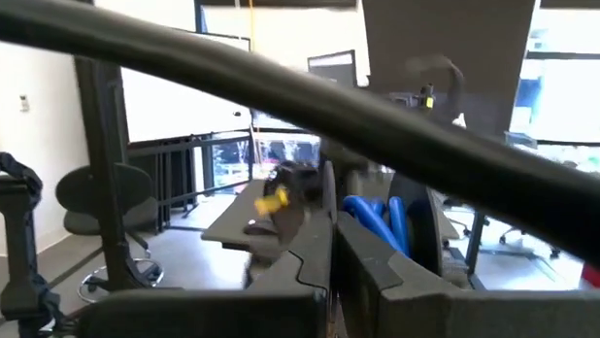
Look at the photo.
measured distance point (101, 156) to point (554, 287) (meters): 3.1
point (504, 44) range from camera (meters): 3.1
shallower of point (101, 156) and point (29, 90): point (101, 156)
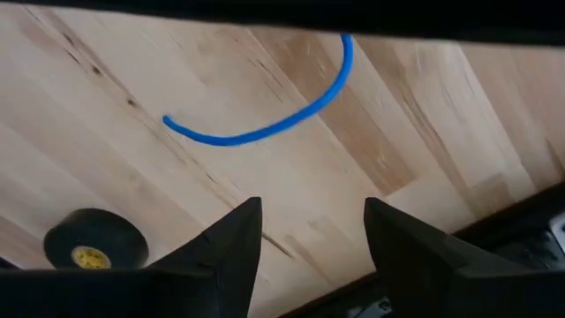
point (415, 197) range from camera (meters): 0.2
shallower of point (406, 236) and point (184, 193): point (406, 236)
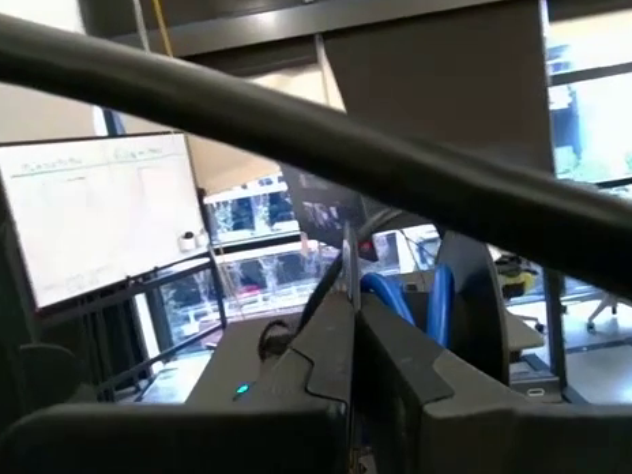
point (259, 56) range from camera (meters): 3.3
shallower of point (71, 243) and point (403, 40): point (71, 243)
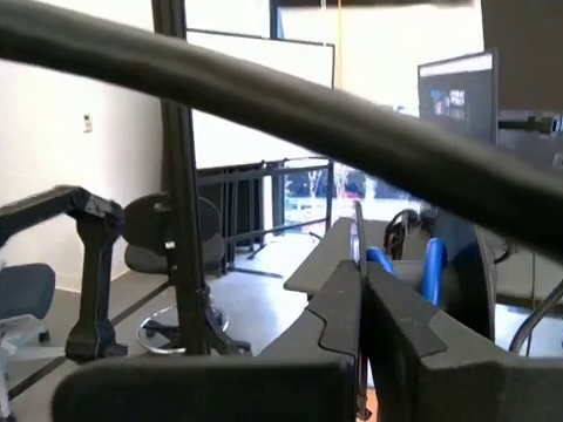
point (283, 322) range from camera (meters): 2.5
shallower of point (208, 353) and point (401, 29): point (208, 353)
